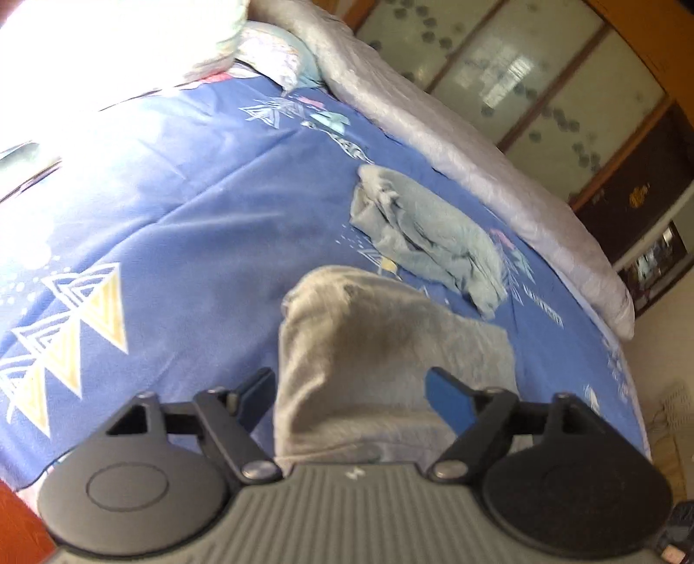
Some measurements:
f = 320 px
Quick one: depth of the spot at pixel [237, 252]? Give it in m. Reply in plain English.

The z-distance from the camera to the spot at pixel [237, 252] is 0.289 m.

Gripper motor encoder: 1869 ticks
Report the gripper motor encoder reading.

1869 ticks

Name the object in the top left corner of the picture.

a white pillow

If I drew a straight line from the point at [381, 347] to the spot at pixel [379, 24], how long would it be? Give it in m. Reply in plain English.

Measured in 3D, the distance from the point at [381, 347] to the spot at pixel [379, 24] is 2.339 m.

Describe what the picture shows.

A black two-fingered gripper is held over a bed with a blue patterned sheet, where two pieces of grey fabric lie near some pillows and a rolled-up whitish cover.

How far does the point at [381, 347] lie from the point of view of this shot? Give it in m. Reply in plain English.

The camera is separated from the point at [381, 347] by 0.208 m.

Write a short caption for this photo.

Gripper over grey clothes on a bed

